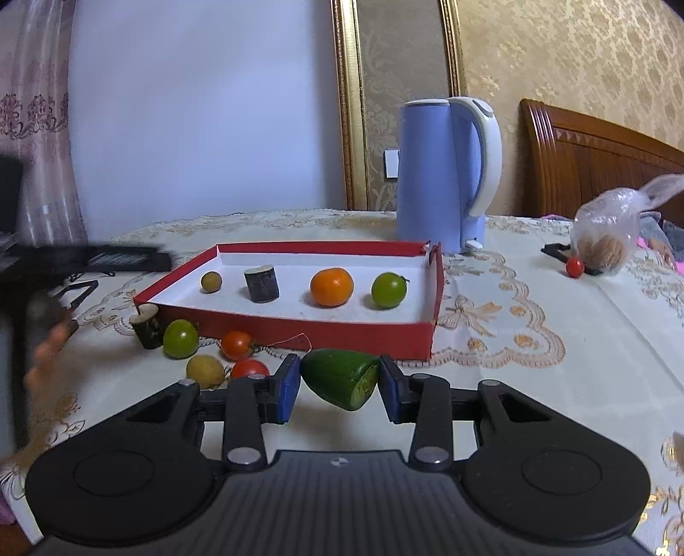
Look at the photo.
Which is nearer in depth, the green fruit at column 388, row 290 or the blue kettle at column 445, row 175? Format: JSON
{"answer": "green fruit"}
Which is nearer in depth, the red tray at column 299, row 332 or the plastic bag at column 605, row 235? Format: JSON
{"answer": "red tray"}
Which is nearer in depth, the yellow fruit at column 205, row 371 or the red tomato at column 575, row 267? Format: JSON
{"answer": "yellow fruit"}
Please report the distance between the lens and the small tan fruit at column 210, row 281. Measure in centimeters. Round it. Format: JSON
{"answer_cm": 37}
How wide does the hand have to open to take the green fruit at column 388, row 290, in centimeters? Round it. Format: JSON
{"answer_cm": 3}
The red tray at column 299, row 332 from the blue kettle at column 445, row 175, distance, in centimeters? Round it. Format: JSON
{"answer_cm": 31}
